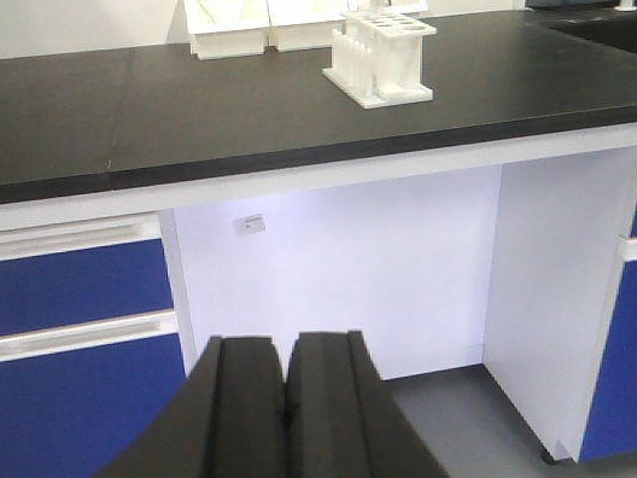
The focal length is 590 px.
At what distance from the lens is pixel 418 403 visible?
1.360 meters

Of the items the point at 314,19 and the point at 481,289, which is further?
the point at 481,289

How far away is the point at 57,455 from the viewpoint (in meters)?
0.829

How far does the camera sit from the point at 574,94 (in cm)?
82.1

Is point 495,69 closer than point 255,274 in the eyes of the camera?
Yes

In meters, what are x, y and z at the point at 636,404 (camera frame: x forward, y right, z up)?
(1.081, 0.556, -0.291)

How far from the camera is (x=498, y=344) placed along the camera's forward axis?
1358mm

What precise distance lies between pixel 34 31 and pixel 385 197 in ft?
2.698

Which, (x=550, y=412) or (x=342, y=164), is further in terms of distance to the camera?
(x=550, y=412)

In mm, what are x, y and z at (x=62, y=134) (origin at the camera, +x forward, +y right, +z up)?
(772, -344, 141)

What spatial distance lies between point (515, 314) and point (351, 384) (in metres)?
1.236

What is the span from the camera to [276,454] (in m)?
0.085

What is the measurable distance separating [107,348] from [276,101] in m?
0.419

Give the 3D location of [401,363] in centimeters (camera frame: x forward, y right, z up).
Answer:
(140.5, 19.3, -29.3)

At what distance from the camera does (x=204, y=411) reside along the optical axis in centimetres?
8.9

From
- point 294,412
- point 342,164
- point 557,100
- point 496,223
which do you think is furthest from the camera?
point 496,223

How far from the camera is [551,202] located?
1.067m

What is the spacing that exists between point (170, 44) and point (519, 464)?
1140mm

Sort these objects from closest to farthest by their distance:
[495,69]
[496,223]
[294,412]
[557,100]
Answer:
[294,412] < [557,100] < [495,69] < [496,223]

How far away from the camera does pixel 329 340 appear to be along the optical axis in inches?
4.37

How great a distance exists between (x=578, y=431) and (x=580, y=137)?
598 millimetres

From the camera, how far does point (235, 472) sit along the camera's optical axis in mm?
81

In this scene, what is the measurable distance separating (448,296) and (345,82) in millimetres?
626
